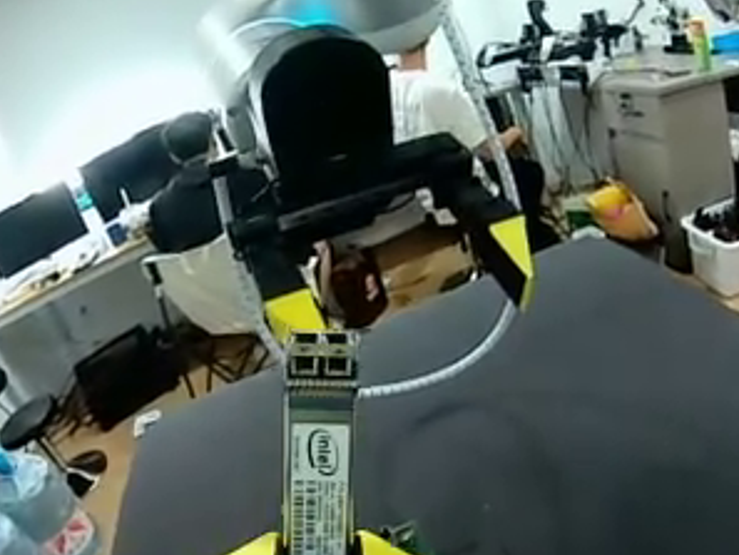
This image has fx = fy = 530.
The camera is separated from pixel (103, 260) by 2138 millimeters.
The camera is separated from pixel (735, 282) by 1565 millimeters.
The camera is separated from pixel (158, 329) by 2789 millimeters.
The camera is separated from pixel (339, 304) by 2324 millimeters.
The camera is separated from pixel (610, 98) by 1839 millimeters.
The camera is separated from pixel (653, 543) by 281 millimeters.
